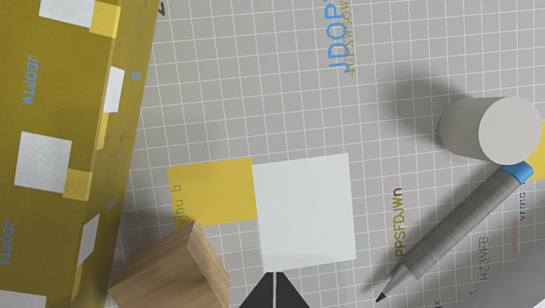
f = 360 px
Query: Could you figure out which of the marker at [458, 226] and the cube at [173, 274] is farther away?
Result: the marker
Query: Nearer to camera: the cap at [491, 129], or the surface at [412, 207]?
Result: the cap at [491, 129]
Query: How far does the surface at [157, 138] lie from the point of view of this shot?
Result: 17.1cm
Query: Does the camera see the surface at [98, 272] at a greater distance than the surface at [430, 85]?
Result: no
